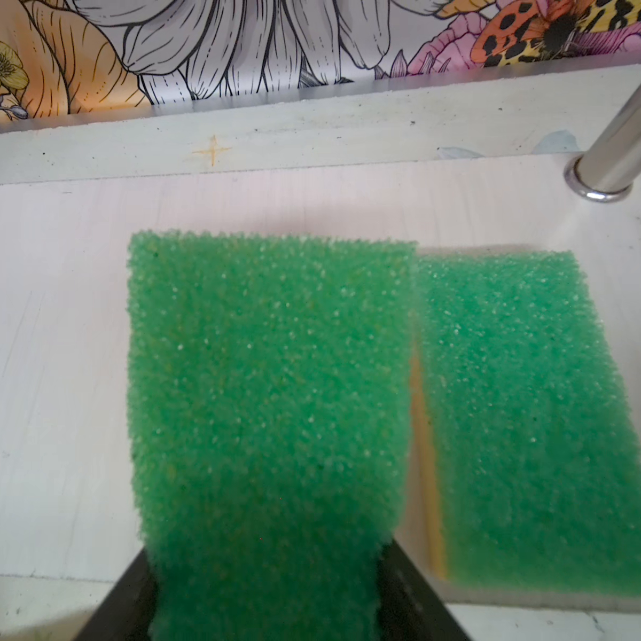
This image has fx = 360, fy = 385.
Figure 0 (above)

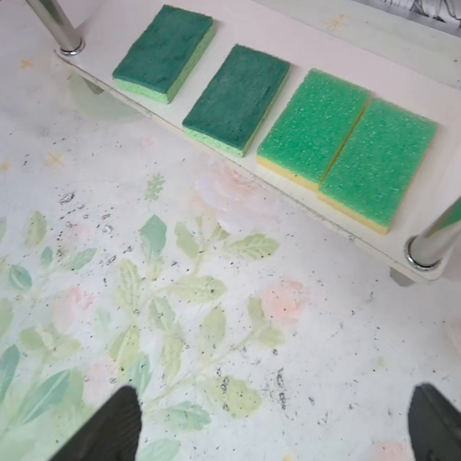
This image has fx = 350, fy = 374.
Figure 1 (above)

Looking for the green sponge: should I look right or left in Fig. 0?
right
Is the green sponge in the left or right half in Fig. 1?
left
